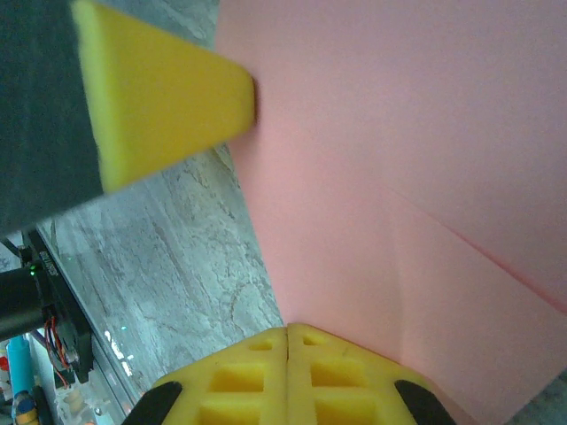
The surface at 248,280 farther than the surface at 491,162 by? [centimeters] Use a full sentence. Relative to the camera, the surface at 248,280 is deeper than the surface at 491,162 by 5.3 centimeters.
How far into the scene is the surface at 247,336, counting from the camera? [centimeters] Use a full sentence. The picture puts the surface at 247,336 at a depth of 11.3 centimeters.
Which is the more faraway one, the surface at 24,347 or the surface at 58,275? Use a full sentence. Of the surface at 24,347 and the surface at 58,275, the camera is farther from the surface at 24,347.
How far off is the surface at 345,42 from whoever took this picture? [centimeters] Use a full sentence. The distance from the camera to the surface at 345,42 is 6.8 centimeters.
